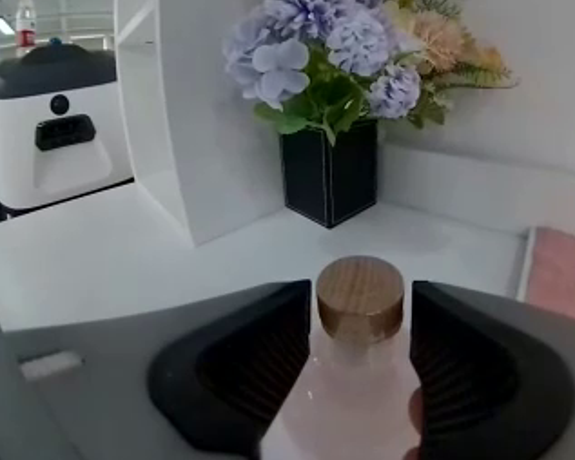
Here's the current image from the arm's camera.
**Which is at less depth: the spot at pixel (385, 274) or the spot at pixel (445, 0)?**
The spot at pixel (385, 274).

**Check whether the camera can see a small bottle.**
Yes.

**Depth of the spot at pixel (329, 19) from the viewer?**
13.4 centimetres.

